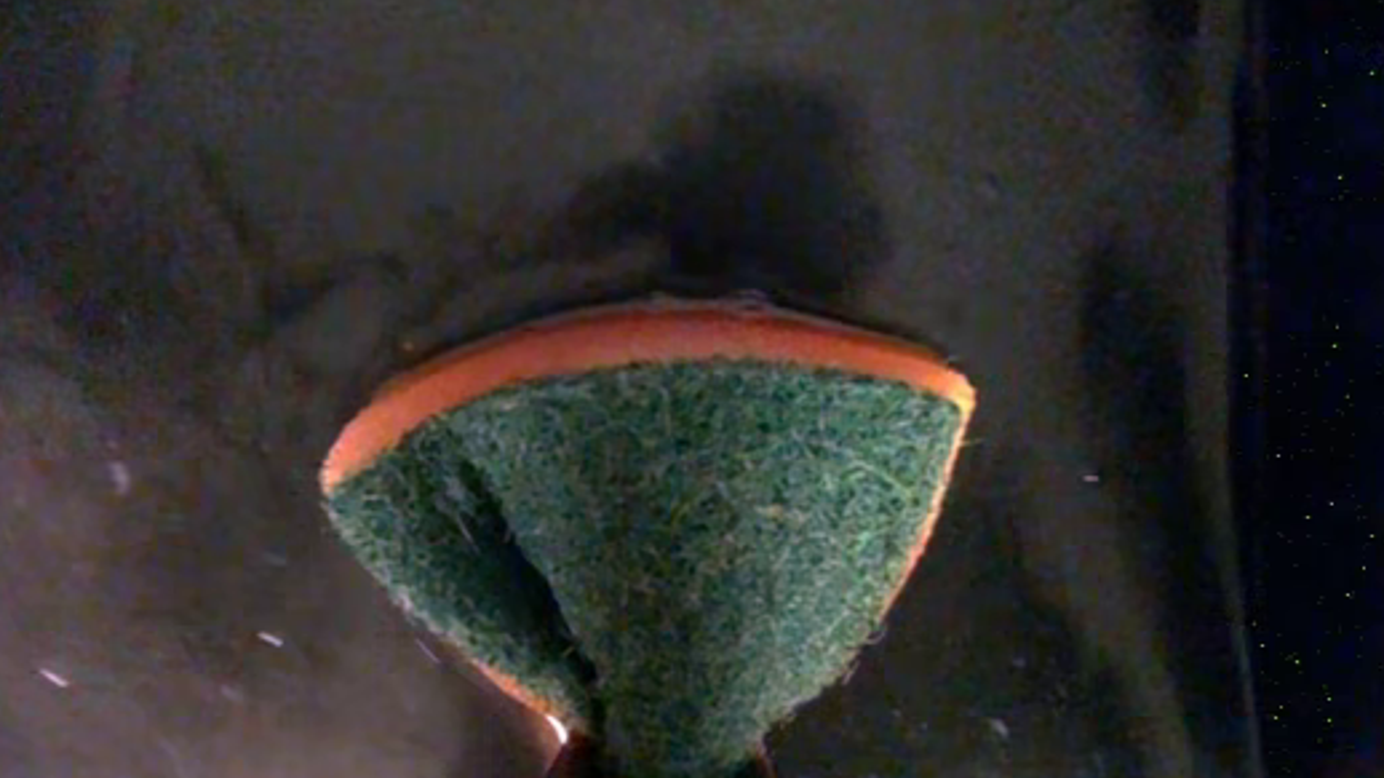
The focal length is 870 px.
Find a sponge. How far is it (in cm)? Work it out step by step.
Pixel: (671, 520)
Edge pixels: (437, 362), (845, 669)
Size in pixels = √((845 − 437)² + (669 − 362)²) = 511 px
Physical size ≈ 5.0 cm
Depth = focal length × physical size ÷ size in pixels = 870 × 5.0 ÷ 511 = 8.5 cm
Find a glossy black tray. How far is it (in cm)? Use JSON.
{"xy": [140, 268], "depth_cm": 8.9}
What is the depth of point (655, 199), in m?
0.085
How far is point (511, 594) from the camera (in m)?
0.086
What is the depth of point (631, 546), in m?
0.080
